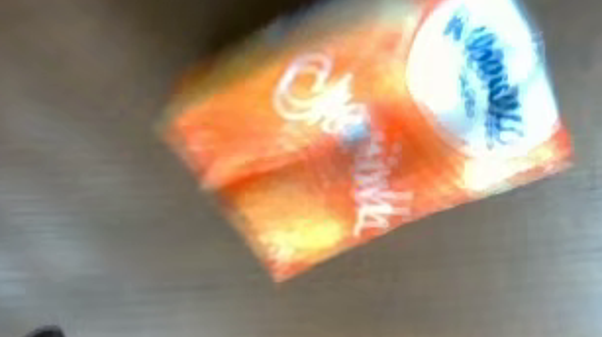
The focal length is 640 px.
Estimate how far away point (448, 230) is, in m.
0.182
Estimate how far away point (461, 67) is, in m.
0.126
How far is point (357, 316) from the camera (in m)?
0.198
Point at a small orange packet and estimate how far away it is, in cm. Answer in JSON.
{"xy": [367, 120], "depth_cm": 13.2}
